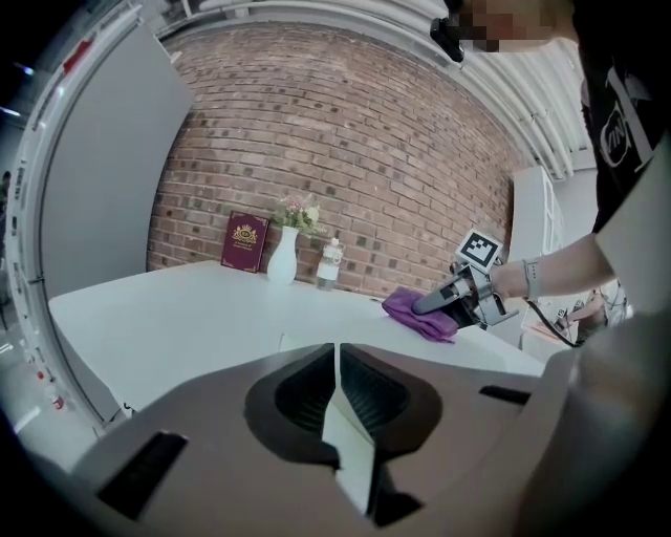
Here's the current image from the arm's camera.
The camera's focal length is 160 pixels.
1. Tell me how far into the scene the cloth at [420, 314] sits, measured from the camera.
Options: 68 centimetres | 42 centimetres | 26 centimetres | 16 centimetres
26 centimetres
2. Tell me which of the spot at pixel [323, 259] and the spot at pixel [372, 398] is more distant from the lens.
Options: the spot at pixel [372, 398] | the spot at pixel [323, 259]
the spot at pixel [323, 259]
3. Please report the distance between the lens and the spot at pixel [267, 363].
Options: 29 centimetres | 18 centimetres | 11 centimetres | 7 centimetres
7 centimetres
4. What's the depth of the spot at pixel [401, 159] in this frame?
Options: 46 centimetres | 66 centimetres
66 centimetres
5. Is the spot at pixel [276, 298] nearer to the camera than the spot at pixel [345, 286], or the other way round?
Options: the spot at pixel [276, 298] | the spot at pixel [345, 286]
the spot at pixel [276, 298]
6. Check whether the distance from the camera to the spot at pixel [445, 226] is below 100 centimetres.
Options: Yes | No
Yes
